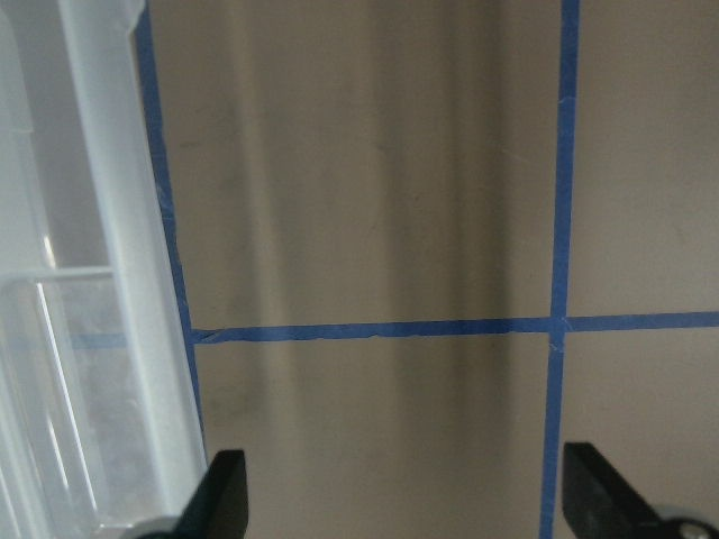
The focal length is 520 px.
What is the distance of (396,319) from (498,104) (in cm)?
14.0

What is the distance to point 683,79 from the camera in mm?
289

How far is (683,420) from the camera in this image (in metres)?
0.345

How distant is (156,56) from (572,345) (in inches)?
11.88

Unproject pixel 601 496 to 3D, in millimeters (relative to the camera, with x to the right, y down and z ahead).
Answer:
(56, 52, 120)

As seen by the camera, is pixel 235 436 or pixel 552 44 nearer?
pixel 552 44

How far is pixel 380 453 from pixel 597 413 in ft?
0.480

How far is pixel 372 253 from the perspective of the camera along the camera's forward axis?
318mm

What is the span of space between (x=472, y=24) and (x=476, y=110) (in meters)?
0.045

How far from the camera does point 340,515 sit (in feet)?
1.207

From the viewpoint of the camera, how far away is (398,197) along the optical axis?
0.309 metres

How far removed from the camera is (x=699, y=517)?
365 millimetres

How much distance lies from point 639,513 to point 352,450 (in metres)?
0.262

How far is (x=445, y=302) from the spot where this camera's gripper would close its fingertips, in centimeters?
17.4

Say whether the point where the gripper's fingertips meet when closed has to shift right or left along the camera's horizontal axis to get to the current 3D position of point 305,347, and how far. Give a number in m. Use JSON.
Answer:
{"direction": "left", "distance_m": 0.048}

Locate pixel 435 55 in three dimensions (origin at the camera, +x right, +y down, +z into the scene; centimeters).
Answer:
(4.1, -11.9, 28.8)

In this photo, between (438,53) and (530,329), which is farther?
(530,329)

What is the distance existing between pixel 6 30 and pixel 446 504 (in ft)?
1.307

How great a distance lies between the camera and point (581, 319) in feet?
1.074

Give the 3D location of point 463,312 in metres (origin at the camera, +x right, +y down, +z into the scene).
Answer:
(0.064, 0.026, 0.327)

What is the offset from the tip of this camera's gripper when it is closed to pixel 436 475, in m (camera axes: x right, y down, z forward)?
(0.040, 0.083, 0.198)

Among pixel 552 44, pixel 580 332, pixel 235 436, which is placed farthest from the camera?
pixel 235 436

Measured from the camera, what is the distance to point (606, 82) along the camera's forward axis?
290 millimetres

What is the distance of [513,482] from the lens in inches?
14.13

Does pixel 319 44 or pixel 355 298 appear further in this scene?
pixel 355 298

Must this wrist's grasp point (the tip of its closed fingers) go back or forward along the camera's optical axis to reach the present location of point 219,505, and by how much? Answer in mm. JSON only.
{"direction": "back", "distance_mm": 41}

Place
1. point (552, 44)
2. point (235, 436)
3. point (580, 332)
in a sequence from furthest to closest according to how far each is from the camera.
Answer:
point (235, 436) → point (580, 332) → point (552, 44)
